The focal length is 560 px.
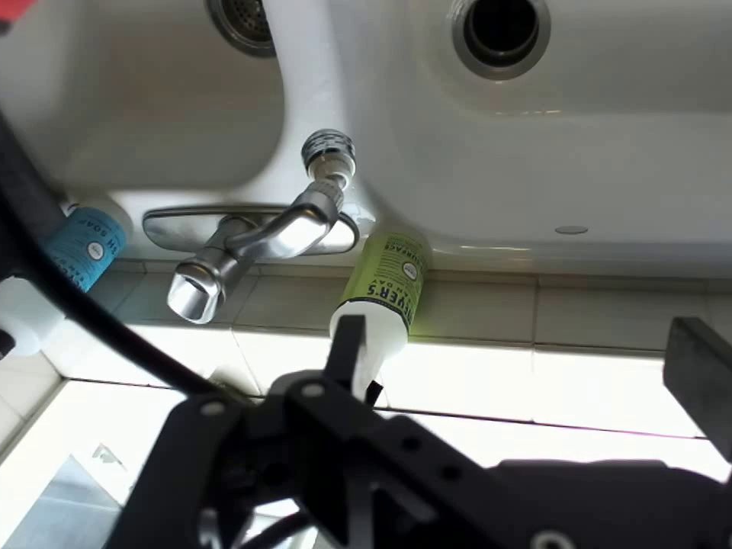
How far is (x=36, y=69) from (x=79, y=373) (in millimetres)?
358

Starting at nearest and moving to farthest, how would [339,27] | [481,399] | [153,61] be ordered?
[339,27]
[481,399]
[153,61]

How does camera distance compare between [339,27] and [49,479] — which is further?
[49,479]

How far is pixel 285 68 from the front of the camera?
484 mm

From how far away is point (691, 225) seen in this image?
1.577 feet

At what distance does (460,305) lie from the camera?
547 millimetres

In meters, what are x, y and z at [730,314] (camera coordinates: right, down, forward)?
(0.319, 0.035, 0.466)

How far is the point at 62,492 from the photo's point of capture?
0.782 meters

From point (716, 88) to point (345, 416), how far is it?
68.4 cm

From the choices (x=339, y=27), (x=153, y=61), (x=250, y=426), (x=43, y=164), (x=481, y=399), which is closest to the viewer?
(x=250, y=426)

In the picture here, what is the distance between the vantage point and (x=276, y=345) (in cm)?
59.0

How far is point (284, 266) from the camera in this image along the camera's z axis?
631 millimetres

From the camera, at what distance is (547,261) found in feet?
1.741

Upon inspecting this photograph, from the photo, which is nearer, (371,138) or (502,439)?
(371,138)

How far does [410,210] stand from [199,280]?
0.679ft

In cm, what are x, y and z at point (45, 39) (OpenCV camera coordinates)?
(-34.7, -25.6, 63.9)

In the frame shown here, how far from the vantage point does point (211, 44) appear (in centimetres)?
69.9

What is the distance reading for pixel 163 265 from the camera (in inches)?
26.96

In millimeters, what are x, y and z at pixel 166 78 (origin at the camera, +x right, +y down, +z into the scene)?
(-255, -253, 745)

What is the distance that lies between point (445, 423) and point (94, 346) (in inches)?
16.49

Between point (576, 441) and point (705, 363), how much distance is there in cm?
46.8

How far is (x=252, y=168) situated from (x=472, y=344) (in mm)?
280

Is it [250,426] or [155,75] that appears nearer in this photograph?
[250,426]
